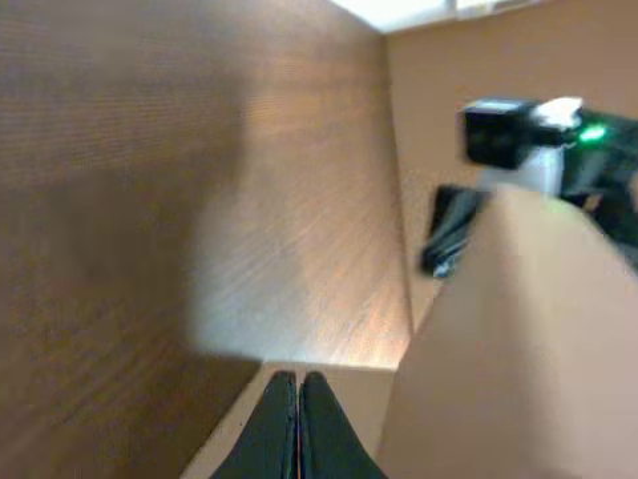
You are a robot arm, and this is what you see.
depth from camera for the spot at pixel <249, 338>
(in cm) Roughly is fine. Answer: 30 centimetres or so.
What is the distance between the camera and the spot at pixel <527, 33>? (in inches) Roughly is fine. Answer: The depth is 32 inches.
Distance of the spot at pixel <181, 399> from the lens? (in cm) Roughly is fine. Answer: Looks like 23 centimetres.
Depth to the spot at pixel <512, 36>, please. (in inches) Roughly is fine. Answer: Around 33 inches.
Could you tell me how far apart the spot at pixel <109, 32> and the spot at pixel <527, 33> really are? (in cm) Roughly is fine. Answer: About 84 centimetres apart.
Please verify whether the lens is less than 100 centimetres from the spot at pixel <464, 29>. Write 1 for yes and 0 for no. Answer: 1
